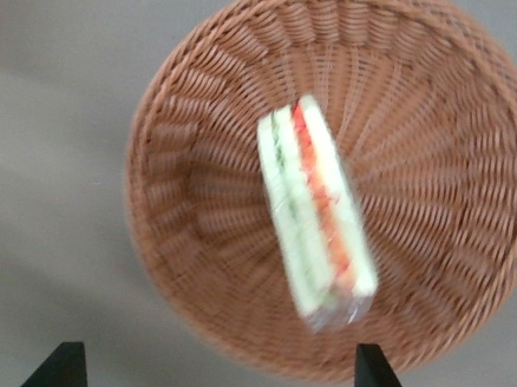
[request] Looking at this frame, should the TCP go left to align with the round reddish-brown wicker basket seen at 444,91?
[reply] no
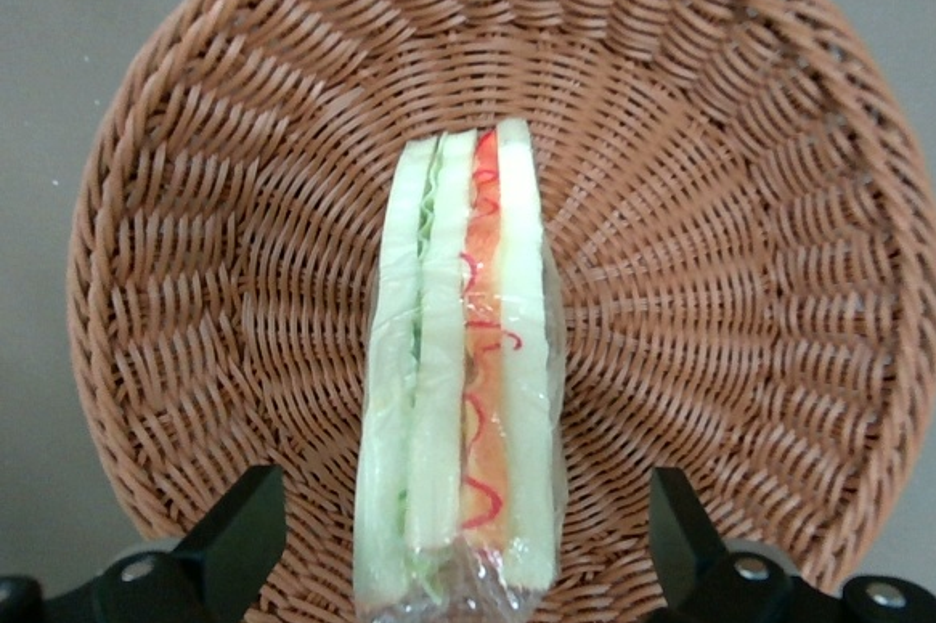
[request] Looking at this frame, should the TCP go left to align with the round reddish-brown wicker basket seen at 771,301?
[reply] no
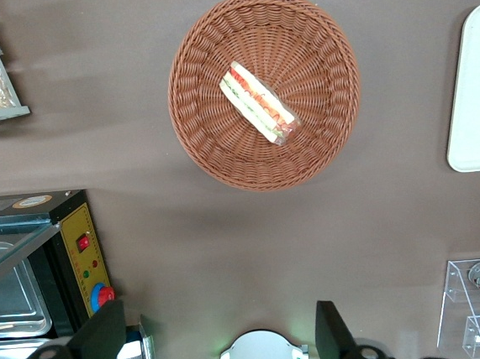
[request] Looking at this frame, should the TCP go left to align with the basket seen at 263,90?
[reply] no
